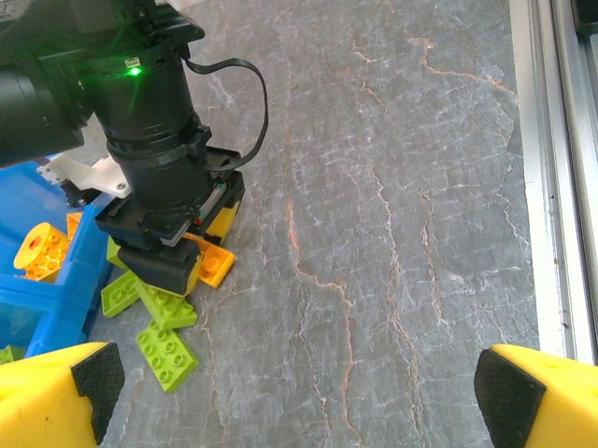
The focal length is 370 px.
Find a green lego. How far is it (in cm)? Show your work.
Location: (171, 359)
Edges: (150, 366), (182, 340)
Size in pixels = √((182 - 150)² + (366 - 340)²) = 41 px
Actual size ≈ 3.3 cm
Distance from the camera = focal length · actual size / size in pixels = 370 · 3.3 / 41 = 29.8 cm
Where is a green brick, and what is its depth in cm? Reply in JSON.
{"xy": [171, 312], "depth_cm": 30.4}
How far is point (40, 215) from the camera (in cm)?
45.5
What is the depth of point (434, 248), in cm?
26.7
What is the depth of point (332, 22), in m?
0.50
